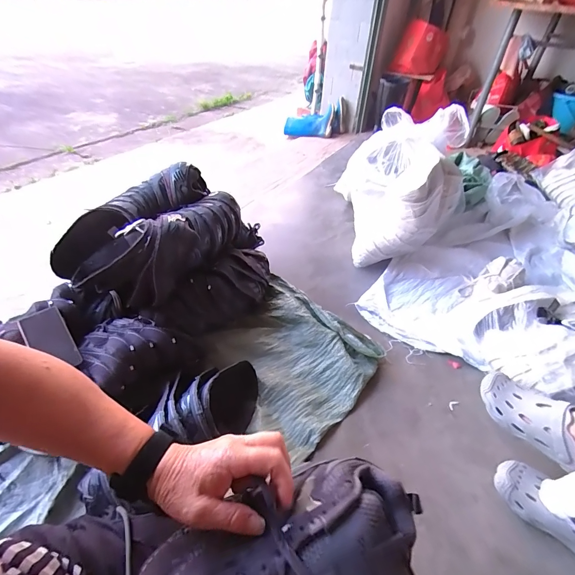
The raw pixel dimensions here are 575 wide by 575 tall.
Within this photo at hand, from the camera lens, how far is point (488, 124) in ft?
7.382

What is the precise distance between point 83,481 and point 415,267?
1170mm

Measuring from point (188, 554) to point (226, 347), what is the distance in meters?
0.654

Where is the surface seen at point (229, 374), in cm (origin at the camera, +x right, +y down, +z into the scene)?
(-14.7, 21.8, 84.2)

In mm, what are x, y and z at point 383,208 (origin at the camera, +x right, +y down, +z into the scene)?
(342, -283, 1195)

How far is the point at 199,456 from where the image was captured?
30.8cm

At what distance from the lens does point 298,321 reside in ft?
3.240

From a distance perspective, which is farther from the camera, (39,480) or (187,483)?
(39,480)

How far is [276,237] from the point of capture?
1383 mm

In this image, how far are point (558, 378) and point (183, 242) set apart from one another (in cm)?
94.8

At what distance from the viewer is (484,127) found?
2.265 meters

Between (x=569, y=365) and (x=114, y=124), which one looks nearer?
(x=569, y=365)

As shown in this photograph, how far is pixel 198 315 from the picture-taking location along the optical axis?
2.941 ft

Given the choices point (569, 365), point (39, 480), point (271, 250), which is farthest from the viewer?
point (271, 250)

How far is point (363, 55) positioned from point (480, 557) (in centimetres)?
263.3

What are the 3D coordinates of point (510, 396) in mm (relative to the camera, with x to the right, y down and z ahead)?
(498, 243, 747)

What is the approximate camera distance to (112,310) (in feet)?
2.844

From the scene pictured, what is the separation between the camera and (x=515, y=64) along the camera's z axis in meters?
2.028

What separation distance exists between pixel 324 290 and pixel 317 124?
1664 mm

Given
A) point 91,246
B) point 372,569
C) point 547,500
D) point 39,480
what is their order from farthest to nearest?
point 91,246
point 39,480
point 547,500
point 372,569

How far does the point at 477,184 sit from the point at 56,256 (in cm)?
164.7

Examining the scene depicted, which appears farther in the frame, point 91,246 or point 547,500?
point 91,246

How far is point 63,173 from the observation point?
183.1cm
